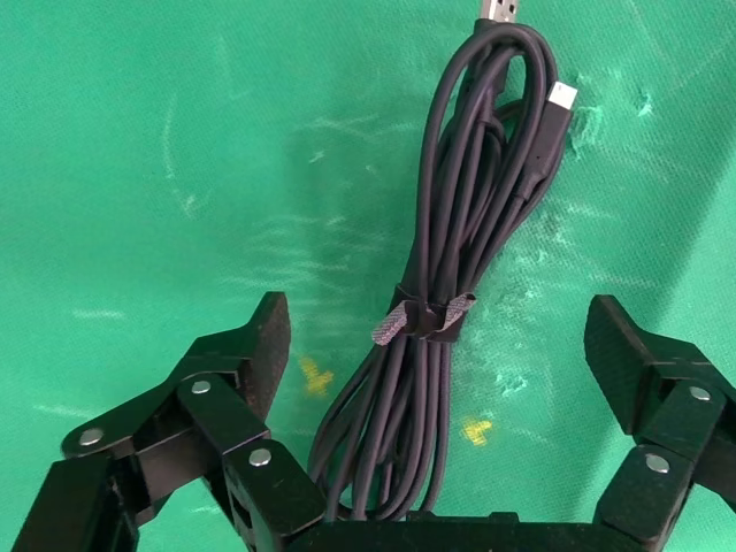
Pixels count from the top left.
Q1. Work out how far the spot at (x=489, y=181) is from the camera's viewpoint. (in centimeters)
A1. 14.6

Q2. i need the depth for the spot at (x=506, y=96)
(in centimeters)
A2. 16.0

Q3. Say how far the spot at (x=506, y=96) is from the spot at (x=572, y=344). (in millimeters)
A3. 93

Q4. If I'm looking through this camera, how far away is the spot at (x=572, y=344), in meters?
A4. 0.183

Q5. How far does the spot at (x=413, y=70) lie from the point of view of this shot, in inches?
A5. 6.7

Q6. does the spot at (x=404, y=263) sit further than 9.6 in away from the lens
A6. nope

